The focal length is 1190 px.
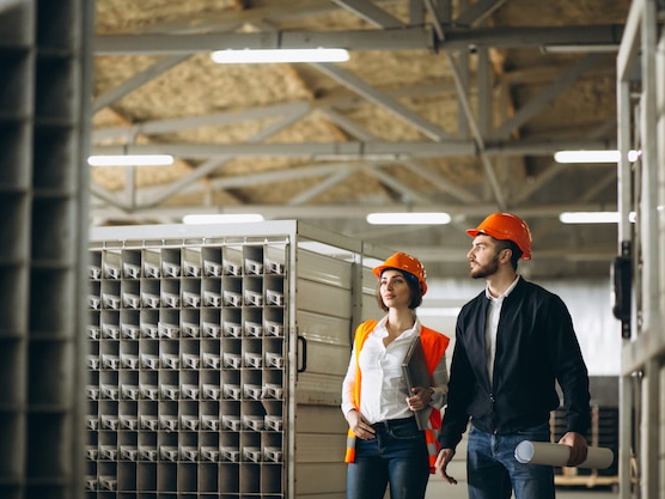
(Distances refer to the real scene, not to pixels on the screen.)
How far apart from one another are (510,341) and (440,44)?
7.37 m

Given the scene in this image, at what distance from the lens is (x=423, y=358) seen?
7.72 meters

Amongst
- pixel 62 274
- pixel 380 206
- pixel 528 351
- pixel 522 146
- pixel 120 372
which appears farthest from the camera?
pixel 380 206

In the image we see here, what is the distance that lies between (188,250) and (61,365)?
4.30 meters

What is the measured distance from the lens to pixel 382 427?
7467mm

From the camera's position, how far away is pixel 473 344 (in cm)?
681

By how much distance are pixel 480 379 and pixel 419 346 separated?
1001 mm

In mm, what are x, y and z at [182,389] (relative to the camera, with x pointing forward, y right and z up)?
(9290, -1174, -1094)

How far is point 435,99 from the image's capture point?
22.1 metres

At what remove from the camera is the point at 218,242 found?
9.37 metres

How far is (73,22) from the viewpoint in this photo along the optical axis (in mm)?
5325

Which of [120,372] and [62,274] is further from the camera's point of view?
[120,372]

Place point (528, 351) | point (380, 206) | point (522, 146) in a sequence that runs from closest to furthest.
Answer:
point (528, 351)
point (522, 146)
point (380, 206)

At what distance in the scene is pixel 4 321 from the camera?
16.9 feet

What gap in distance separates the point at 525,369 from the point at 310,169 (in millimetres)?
17620

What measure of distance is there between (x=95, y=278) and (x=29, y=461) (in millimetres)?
4637

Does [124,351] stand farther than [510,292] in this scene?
Yes

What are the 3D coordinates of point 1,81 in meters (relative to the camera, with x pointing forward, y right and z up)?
(5.27, -1.47, 0.74)

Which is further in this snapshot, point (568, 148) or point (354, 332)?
point (568, 148)

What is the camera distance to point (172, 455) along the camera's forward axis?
30.5 feet

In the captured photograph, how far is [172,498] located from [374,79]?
12.8 metres

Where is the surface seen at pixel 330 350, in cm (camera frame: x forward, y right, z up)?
(984, -1, -83)

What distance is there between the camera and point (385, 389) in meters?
7.57
